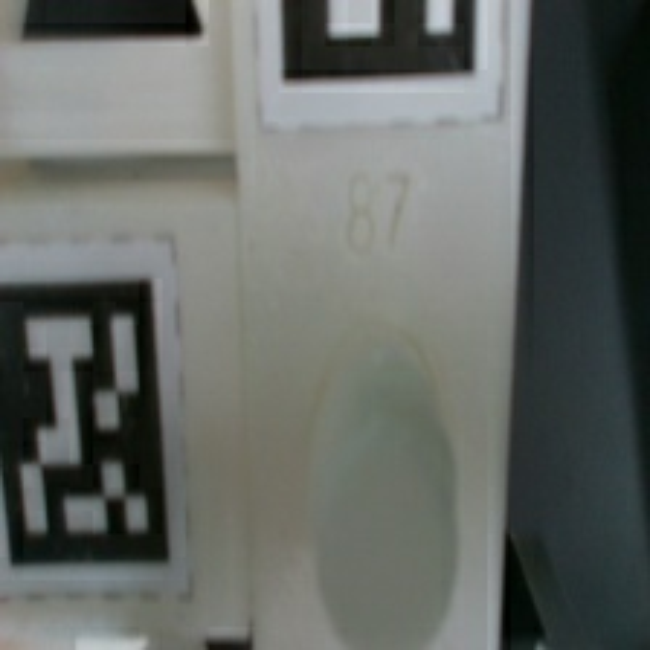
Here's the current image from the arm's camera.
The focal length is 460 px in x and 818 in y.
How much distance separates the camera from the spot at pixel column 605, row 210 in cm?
14.7

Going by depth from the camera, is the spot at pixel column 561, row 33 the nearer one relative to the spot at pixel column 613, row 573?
Yep

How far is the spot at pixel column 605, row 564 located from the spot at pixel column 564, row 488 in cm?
2.3

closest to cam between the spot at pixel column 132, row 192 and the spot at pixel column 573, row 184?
spot at pixel column 132, row 192

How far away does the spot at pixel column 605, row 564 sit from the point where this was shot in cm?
16.3

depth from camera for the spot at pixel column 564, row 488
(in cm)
15.9

